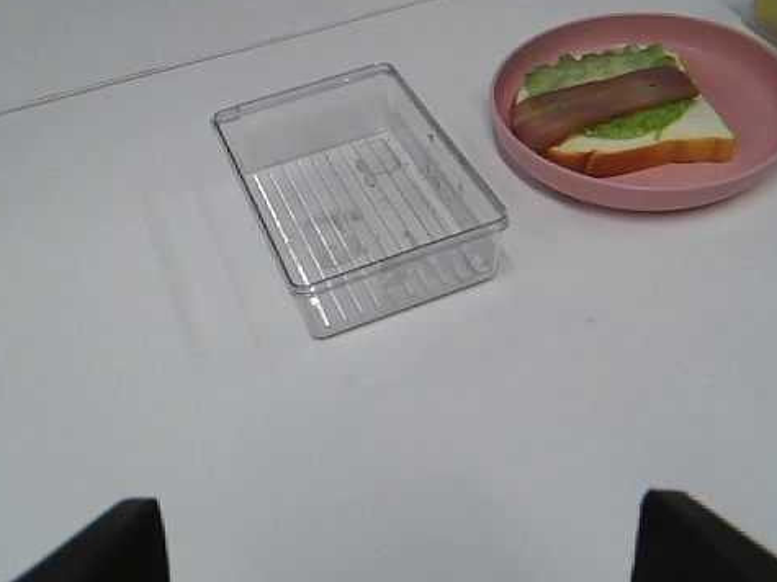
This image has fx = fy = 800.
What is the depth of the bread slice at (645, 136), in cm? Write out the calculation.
True size: about 12.0 cm
Opposite edges: (546, 150), (726, 126)
Apparent size = sqrt((726 - 546)^2 + (150 - 126)^2) = 182 px
Distance from the camera = focal length * true size / apparent size = 800 * 12.0 / 182 = 52.7 cm
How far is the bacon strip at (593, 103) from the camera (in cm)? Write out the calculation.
True size: about 12.5 cm
Opposite edges: (515, 132), (681, 71)
Apparent size = sqrt((681 - 515)^2 + (132 - 71)^2) = 177 px
Distance from the camera = focal length * true size / apparent size = 800 * 12.5 / 177 = 56.5 cm
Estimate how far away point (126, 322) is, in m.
0.495
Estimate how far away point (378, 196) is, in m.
0.556
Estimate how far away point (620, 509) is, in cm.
39.1
